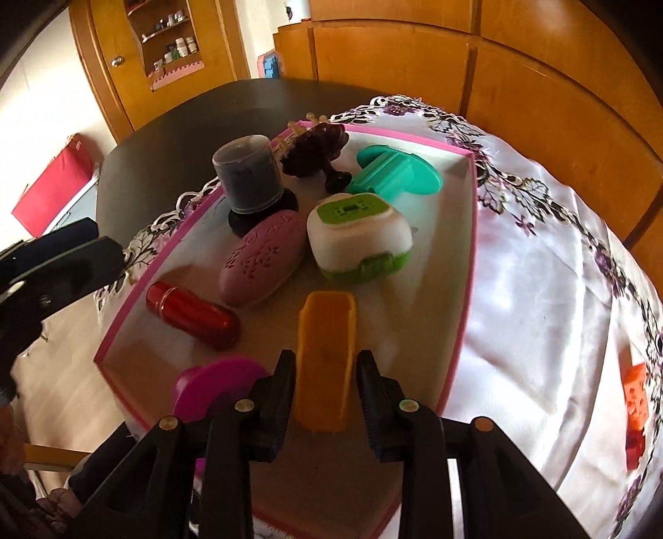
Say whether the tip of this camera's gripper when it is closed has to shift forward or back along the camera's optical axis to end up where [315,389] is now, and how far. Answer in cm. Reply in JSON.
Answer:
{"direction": "back", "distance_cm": 2.5}

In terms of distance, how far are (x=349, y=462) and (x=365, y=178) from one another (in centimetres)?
17.3

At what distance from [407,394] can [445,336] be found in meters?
0.040

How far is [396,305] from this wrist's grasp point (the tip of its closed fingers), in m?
0.053

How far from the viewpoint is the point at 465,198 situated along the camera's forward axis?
0.178m

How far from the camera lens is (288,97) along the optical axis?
0.393 metres

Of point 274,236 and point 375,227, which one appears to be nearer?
point 375,227

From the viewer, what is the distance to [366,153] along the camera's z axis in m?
0.189

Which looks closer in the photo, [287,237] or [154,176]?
[287,237]

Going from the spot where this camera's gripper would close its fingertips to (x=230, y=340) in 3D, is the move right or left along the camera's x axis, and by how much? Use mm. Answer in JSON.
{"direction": "left", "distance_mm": 54}

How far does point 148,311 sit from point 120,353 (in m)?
0.039

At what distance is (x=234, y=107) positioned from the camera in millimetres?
407

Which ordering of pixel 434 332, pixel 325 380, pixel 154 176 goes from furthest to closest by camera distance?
pixel 154 176, pixel 434 332, pixel 325 380

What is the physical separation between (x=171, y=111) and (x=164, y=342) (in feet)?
2.577

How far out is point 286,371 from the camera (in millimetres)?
100

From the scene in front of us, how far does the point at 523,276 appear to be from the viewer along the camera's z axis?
15.5cm

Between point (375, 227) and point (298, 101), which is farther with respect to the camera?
point (298, 101)

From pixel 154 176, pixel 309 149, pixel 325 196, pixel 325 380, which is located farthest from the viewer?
pixel 154 176

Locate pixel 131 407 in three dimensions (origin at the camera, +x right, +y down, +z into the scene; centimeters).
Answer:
(-10.9, 6.6, 10.1)

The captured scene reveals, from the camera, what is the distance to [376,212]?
120 millimetres

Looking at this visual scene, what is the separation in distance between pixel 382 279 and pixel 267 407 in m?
0.108

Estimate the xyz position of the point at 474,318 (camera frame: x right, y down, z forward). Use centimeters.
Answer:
(9.5, 1.8, 14.2)

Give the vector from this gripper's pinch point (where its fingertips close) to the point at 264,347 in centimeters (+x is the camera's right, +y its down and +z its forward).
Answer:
(-3.6, -0.3, 1.2)

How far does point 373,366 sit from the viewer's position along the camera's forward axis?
0.338 feet

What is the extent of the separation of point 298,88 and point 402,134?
15.59 inches

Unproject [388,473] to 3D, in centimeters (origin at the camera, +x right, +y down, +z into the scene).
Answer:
(3.2, 9.3, 10.2)

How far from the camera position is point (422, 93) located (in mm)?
348
